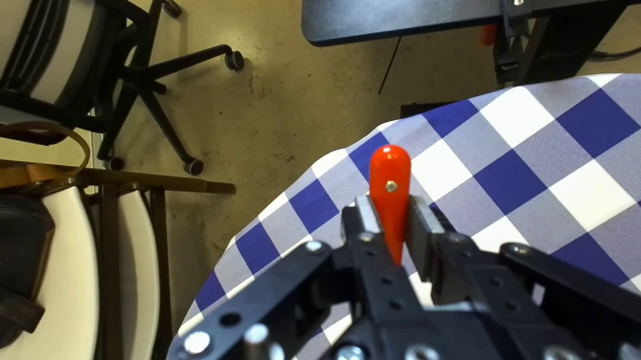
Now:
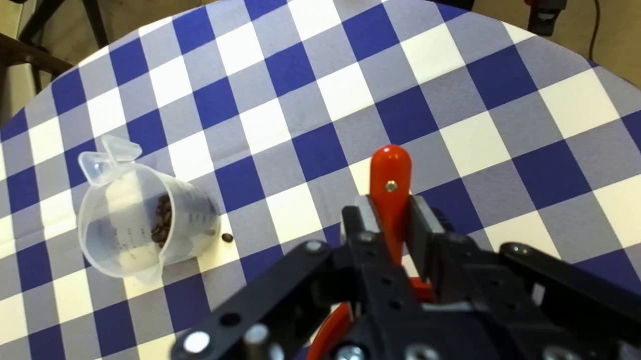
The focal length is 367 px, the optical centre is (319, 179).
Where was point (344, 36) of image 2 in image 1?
[561, 132]
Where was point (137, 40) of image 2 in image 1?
[314, 181]
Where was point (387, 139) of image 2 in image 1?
out of view
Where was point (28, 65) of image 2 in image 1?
[136, 192]
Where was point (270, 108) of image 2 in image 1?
[497, 226]
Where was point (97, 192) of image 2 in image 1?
out of view
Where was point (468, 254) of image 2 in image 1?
on the gripper
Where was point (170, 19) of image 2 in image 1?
[344, 152]
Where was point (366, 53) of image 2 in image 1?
[596, 146]
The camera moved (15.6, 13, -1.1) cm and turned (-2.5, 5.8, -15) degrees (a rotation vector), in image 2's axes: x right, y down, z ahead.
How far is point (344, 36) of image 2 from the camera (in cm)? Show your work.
Same point in image 1: (561, 132)
Lens distortion: small
Without the rotation = (561, 132) rotated by (2.5, -5.8, 15) degrees = (517, 175)
Shift in x = 517 - 344 = 173 px
Pixels from centre = 517 - 319 = 198 px
Depth = (focal length · move right - pixels from centre · move ahead) / shift = (367 · 15.6 - 198 · (-1.1)) / 173 = (5725.2 - (-217.8)) / 173 = 5943 / 173 = 34.4 cm
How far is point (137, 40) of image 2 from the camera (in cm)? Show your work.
Same point in image 1: (314, 181)
Lens distortion: small
Without the rotation = (314, 181) rotated by (2.5, -5.8, 15) degrees = (279, 159)
Shift in x = 279 - 137 = 142 px
Pixels from centre = 279 - 319 = -40 px
Depth = (focal length · move right - pixels from centre · move ahead) / shift = (367 · 15.6 - (-40) · (-1.1)) / 142 = (5725.2 - 44) / 142 = 5681.2 / 142 = 40.0 cm
